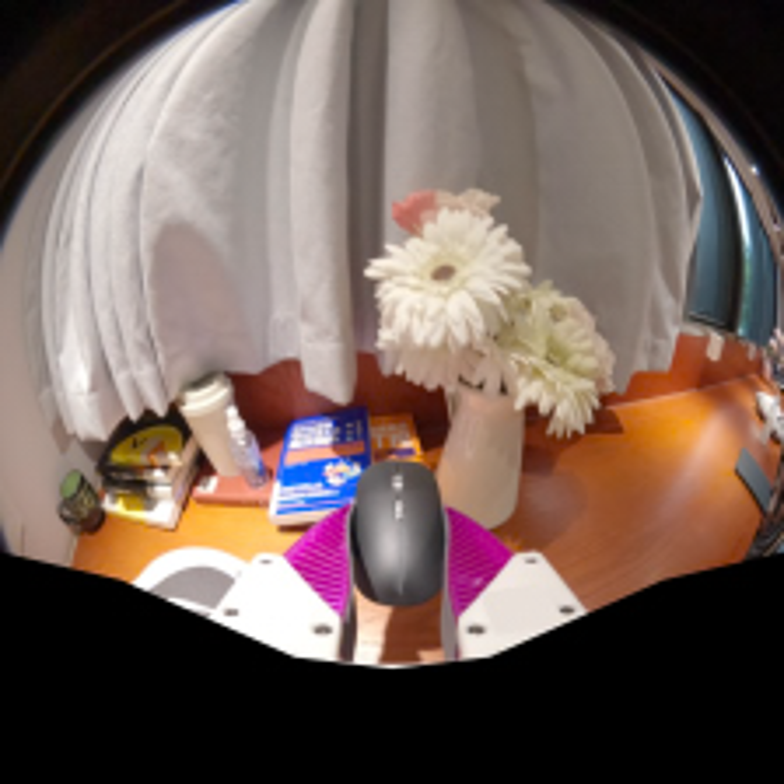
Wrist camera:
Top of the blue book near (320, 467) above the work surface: 6.1 centimetres.
